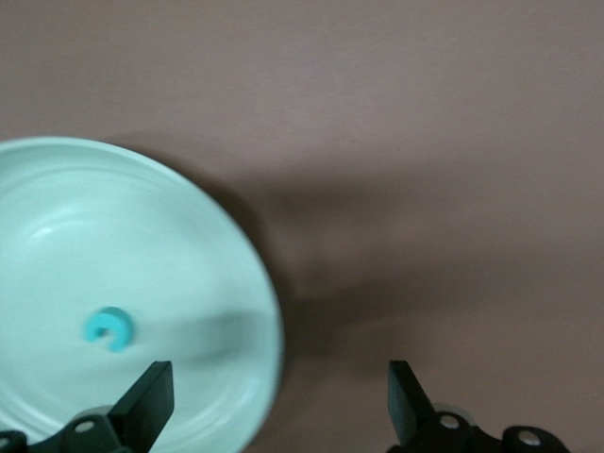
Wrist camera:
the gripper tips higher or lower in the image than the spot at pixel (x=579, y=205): Lower.
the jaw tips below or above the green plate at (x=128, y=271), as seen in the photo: Below.
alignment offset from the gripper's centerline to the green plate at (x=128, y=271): Left by 0.08 m, up by 0.04 m.
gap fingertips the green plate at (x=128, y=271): 0.10 m.
